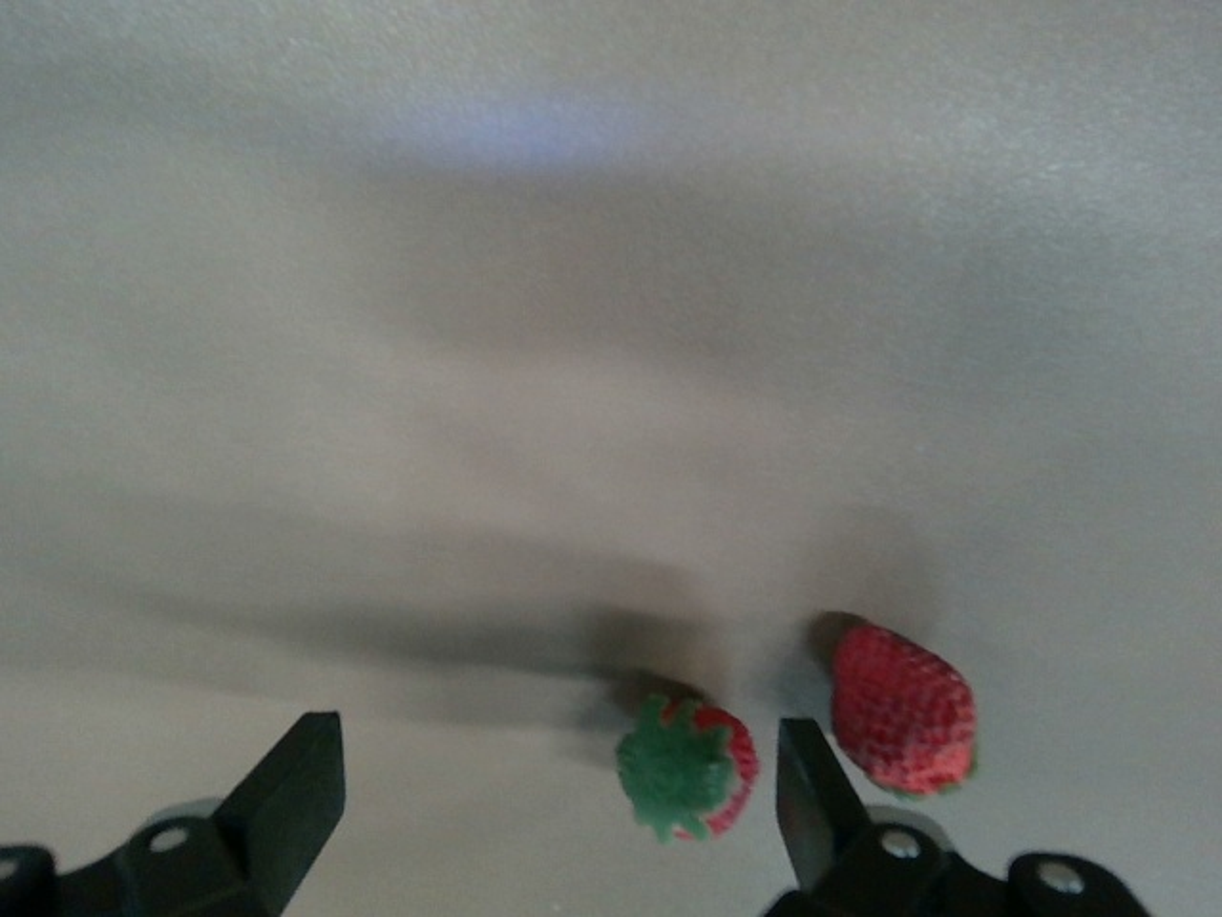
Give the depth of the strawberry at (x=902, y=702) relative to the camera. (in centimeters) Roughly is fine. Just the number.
15
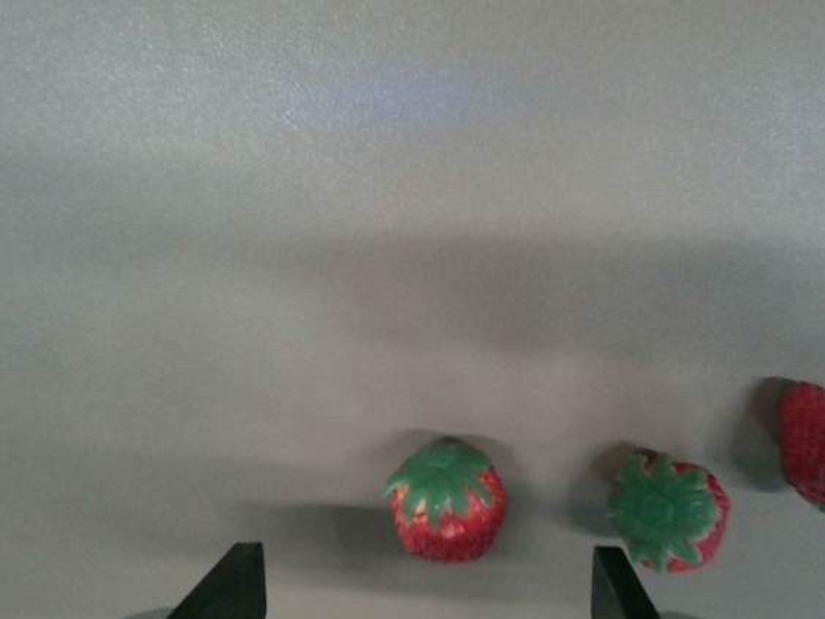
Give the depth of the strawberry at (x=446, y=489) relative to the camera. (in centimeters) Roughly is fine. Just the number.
15
